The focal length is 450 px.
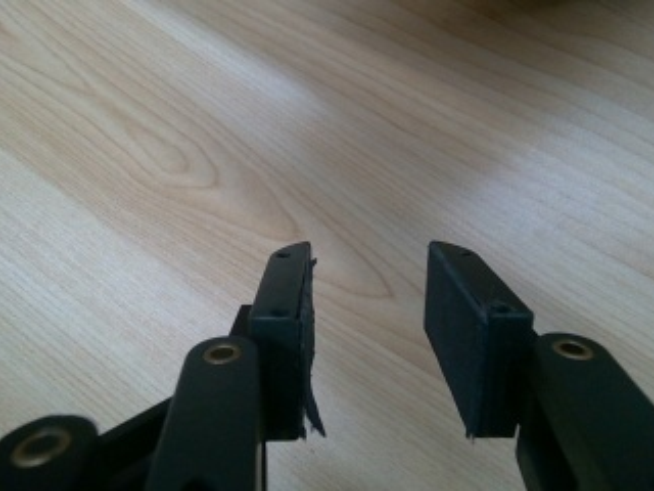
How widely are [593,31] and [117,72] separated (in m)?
0.19

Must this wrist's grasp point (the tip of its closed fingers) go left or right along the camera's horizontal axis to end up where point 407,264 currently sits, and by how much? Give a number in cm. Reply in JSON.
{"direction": "right", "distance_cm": 1.8}

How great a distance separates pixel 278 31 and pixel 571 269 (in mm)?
143

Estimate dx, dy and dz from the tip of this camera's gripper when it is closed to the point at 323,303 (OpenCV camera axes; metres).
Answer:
(-0.011, 0.014, 0.044)

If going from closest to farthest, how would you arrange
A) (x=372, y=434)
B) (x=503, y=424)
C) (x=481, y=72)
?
(x=503, y=424), (x=372, y=434), (x=481, y=72)

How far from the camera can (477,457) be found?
14.3 cm

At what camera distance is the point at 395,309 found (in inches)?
6.08

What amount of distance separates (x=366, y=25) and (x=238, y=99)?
0.06 m

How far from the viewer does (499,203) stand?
0.16 meters

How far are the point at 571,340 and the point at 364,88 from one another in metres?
0.13

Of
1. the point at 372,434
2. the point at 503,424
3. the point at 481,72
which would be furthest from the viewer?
the point at 481,72

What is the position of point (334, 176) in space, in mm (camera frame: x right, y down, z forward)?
(3, -25, 165)

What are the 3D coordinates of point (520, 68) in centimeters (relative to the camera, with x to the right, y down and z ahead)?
(7.4, -6.8, 16.8)

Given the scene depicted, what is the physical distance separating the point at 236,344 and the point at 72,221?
0.13 m

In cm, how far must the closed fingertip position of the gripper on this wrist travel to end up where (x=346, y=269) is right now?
4.6

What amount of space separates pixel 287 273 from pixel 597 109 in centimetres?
14.2

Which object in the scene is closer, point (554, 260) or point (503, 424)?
point (503, 424)

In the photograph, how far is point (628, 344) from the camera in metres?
0.15

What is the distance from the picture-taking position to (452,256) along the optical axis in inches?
3.70

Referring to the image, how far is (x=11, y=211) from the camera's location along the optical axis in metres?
0.17

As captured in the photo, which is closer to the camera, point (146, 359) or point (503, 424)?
point (503, 424)

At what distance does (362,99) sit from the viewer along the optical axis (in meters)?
0.17

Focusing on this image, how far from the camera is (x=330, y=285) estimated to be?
6.20 inches

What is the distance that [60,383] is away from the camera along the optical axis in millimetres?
158

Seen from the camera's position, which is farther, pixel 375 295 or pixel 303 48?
pixel 303 48

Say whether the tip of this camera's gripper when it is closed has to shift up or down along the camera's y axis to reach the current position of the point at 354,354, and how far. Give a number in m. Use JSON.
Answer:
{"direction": "down", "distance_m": 0.031}

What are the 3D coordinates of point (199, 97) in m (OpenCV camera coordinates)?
(-0.050, -0.058, 0.175)
